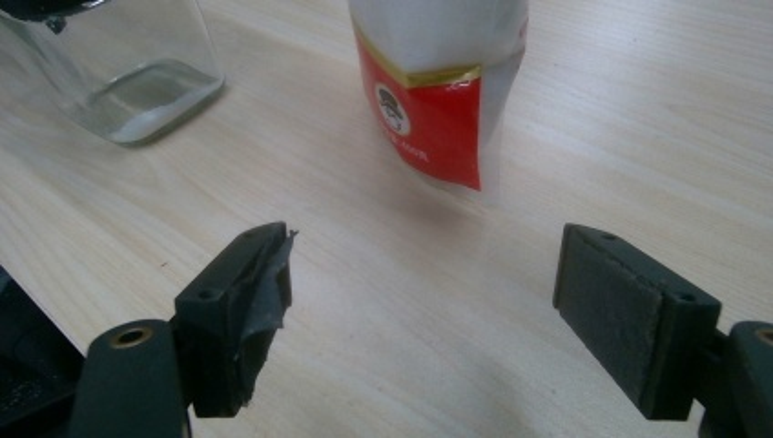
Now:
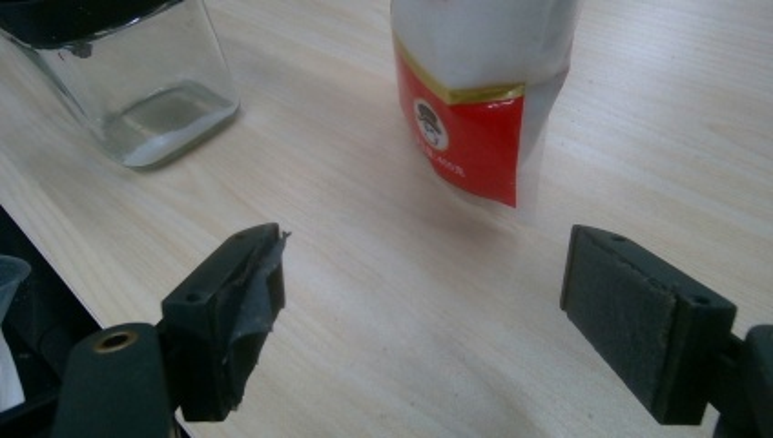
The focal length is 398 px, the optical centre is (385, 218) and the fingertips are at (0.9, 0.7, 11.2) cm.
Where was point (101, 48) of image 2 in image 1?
[81, 22]
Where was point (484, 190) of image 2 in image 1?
[447, 174]
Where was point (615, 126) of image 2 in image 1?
[578, 108]
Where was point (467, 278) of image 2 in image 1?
[434, 262]
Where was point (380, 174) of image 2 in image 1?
[346, 162]
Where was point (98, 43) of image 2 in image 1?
[78, 17]
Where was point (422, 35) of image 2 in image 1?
[377, 19]
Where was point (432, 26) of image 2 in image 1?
[386, 9]
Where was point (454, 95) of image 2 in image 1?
[412, 79]
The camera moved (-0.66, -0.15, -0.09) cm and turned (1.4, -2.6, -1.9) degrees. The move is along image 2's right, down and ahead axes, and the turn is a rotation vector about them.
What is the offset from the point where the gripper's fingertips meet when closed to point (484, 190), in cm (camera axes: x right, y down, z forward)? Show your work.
Match in image 1: (447, 174)
Lens distortion: small
Without the rotation = (447, 174) rotated by (-1.4, 2.6, 1.9) degrees = (467, 186)
Disparity in x = 467 − 484 = -17 px
Pixels from centre = 467 − 385 = 82 px
Depth = (focal length × move right − pixels from centre × move ahead) ÷ disparity = (398 × (-0.66) − 82 × (-0.09)) ÷ (-17) = (-262.68 − (-7.38)) ÷ (-17) = -255.3 ÷ (-17) = 15.0 cm
Right of the camera = (x − centre x) × depth ÷ focal length = (484 − 385) × 15.0 ÷ 398 = 3.7 cm
Down from the camera = (y − centre y) × depth ÷ focal length = (190 − 218) × 15.0 ÷ 398 = -1.1 cm
From the fingertips = (right, down, depth) − fingertips = (3.7, -1.1, 15.0) − (0.9, 0.7, 11.2) = (2.8, -1.8, 3.8) cm
Would closing now pinch that exact spot? no
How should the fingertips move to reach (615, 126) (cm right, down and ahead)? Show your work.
Match in image 1: (578, 108)
Lens distortion: small
Without the rotation = (578, 108) rotated by (-1.4, 2.6, 1.9) degrees = (603, 123)
Disparity in x = 603 − 615 = -12 px
Pixels from centre = 603 − 385 = 218 px
Depth = (focal length × move right − pixels from centre × move ahead) ÷ disparity = (398 × (-0.66) − 218 × (-0.09)) ÷ (-12) = (-262.68 − (-19.62)) ÷ (-12) = -243.06 ÷ (-12) = 20.3 cm
Right of the camera = (x − centre x) × depth ÷ focal length = (615 − 385) × 20.3 ÷ 398 = 11.7 cm
Down from the camera = (y − centre y) × depth ÷ focal length = (126 − 218) × 20.3 ÷ 398 = -4.7 cm
From the fingertips = (right, down, depth) − fingertips = (11.7, -4.7, 20.3) − (0.9, 0.7, 11.2) = (10.8, -5.4, 9.1) cm
Would closing now pinch that exact spot? no
